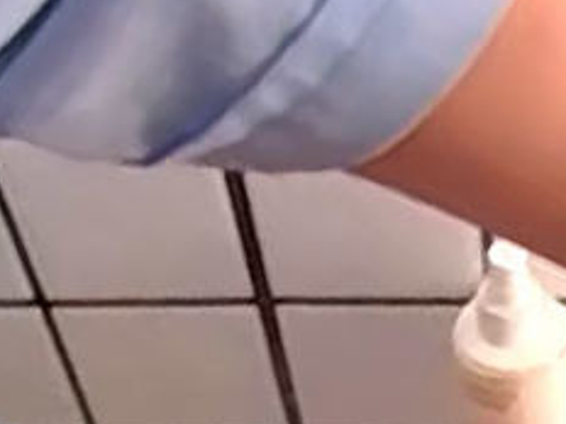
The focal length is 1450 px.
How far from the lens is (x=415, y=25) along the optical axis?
0.206 metres

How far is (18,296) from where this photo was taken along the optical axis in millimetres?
666

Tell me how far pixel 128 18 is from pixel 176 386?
0.498 metres

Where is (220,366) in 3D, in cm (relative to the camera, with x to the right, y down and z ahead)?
(-2.8, 7.1, 67.9)

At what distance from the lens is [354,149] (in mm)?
227

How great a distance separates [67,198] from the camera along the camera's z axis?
627 mm

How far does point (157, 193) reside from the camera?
613mm

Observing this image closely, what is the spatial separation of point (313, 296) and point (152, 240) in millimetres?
73

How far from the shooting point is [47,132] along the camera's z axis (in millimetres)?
229

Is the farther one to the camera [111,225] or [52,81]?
[111,225]

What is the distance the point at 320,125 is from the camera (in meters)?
0.222

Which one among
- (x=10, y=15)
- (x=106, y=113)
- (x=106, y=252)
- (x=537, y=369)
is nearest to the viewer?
(x=10, y=15)

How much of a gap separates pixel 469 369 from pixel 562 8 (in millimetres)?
380

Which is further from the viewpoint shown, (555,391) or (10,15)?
(555,391)

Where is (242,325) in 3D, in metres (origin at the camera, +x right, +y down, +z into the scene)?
(-0.018, 0.051, 0.659)

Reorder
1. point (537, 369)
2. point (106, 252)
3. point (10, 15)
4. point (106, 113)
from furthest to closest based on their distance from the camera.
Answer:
point (106, 252), point (537, 369), point (106, 113), point (10, 15)

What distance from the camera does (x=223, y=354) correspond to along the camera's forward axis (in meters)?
0.673

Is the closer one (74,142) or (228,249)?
(74,142)

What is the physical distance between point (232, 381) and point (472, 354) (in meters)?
0.138

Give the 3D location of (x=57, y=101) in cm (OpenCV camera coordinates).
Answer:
(-3.3, -1.7, 22.2)

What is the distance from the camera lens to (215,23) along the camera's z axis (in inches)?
8.13

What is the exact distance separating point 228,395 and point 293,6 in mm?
501

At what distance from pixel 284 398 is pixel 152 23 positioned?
491 millimetres
